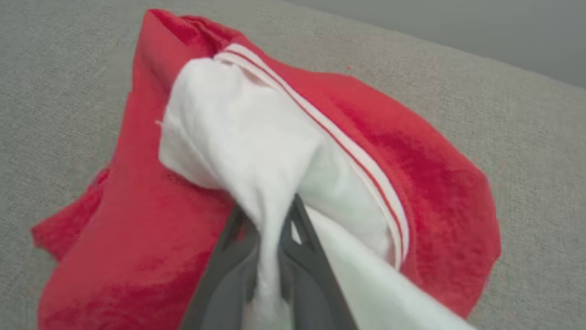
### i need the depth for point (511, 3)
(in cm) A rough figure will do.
48 cm

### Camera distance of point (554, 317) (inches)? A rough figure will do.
8 in

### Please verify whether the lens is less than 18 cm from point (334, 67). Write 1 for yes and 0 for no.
0

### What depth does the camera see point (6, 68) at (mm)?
257 mm

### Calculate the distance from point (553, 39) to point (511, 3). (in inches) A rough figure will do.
3 in

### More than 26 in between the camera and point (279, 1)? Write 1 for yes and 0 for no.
0

